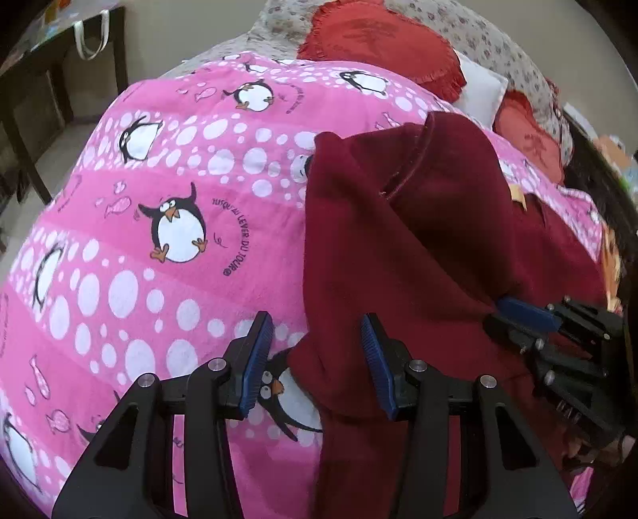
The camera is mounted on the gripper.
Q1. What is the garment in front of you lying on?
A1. It is lying on a blanket patterned with penguins.

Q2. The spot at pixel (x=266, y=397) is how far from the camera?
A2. That's 11.0 cm.

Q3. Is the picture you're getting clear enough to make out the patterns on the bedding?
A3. Yes, the image is reasonably sharp and the printed patterns are easy to see.

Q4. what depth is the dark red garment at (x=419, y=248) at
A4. 12.9 cm from the camera.

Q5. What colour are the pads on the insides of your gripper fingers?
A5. Blue

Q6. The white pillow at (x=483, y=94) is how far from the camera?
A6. Its depth is about 45.9 cm.

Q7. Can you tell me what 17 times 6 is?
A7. 102

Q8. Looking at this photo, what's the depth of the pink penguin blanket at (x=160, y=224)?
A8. 12.2 cm from the camera.

